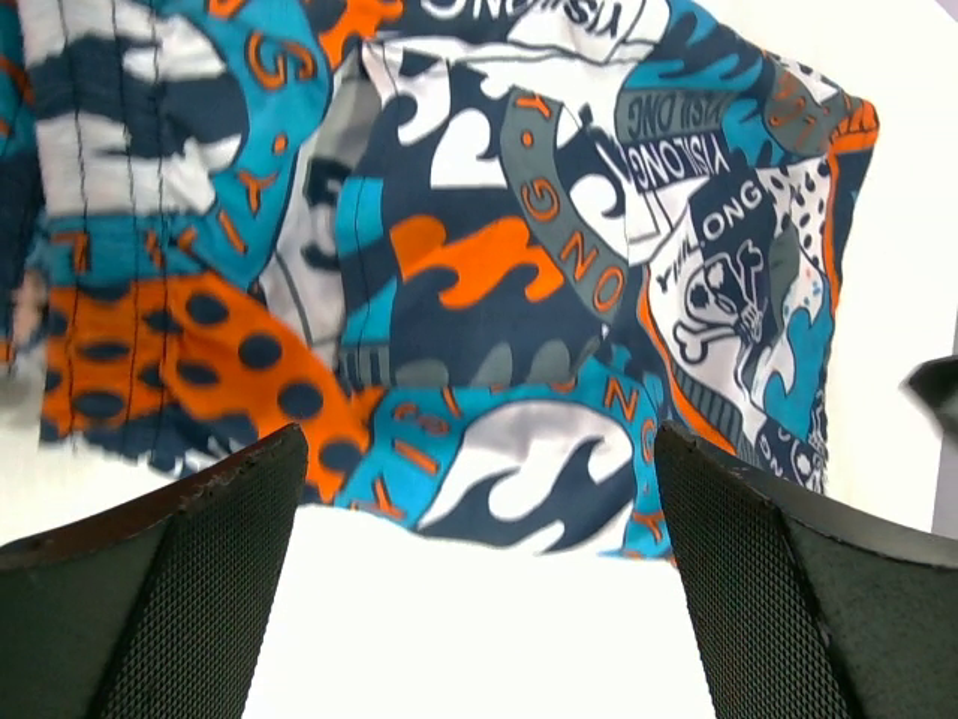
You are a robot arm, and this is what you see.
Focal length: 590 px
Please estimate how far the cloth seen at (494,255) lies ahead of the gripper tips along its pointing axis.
About 100 mm.
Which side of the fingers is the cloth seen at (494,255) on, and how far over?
6 mm right.
